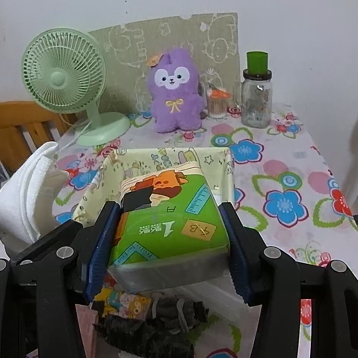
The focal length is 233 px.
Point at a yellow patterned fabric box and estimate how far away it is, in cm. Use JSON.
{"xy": [147, 162], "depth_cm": 37.9}
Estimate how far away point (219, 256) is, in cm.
8.6
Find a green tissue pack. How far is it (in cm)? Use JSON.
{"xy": [170, 214], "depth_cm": 10.4}
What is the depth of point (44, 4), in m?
0.561
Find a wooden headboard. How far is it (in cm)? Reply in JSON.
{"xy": [4, 131], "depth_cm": 83.3}
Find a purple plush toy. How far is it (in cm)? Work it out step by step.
Position in the image: (176, 95)
Endpoints: (151, 94), (198, 87)
Size in pixels = √((198 − 151)² + (94 − 87)²) = 48 px
Real size ≈ 12.5 cm
Depth = focal length × real size / size in pixels = 233 × 12.5 / 48 = 60.7 cm
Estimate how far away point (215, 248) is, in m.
0.086
